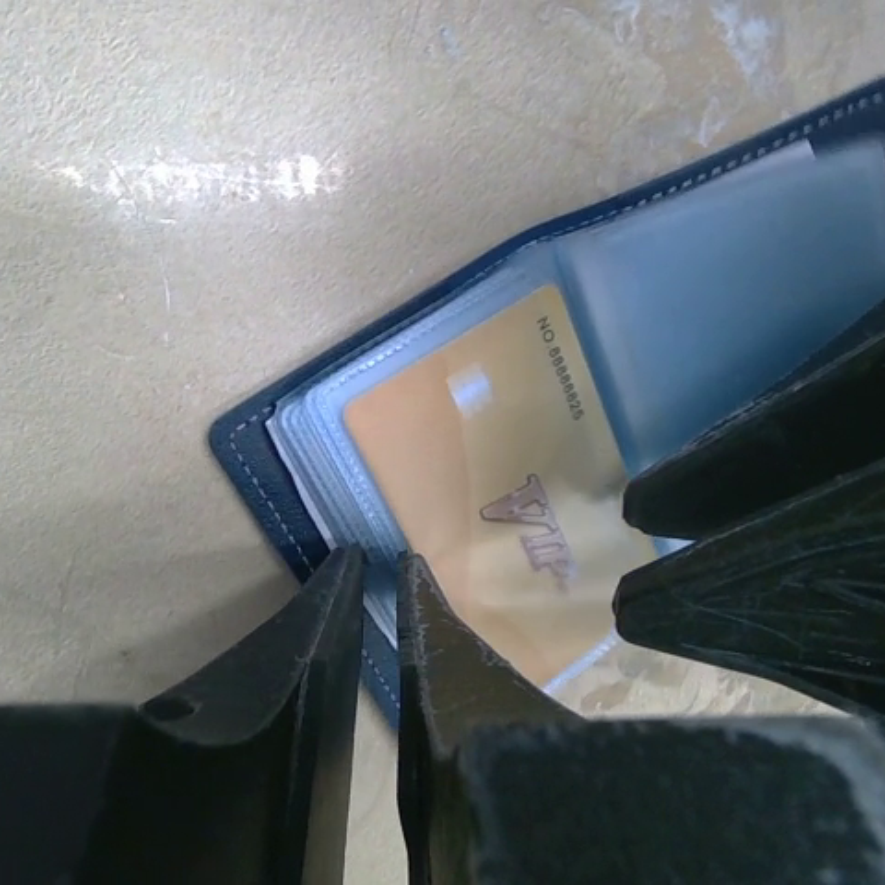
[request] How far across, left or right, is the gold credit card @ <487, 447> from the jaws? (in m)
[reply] The left/right displacement of the gold credit card @ <487, 447> relative to the tool tip is 0.024 m right.
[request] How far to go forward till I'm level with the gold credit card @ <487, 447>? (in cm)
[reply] Counting only the direction the gripper points, the gold credit card @ <487, 447> is ahead of the jaw tips by 2.5 cm.
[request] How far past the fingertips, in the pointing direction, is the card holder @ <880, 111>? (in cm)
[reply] The forward offset of the card holder @ <880, 111> from the gripper's fingertips along the gripper's pointing direction is 11.9 cm.
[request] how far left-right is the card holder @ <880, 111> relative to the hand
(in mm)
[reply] Lining my fingers up with the card holder @ <880, 111> takes a sideways move of 138 mm right.
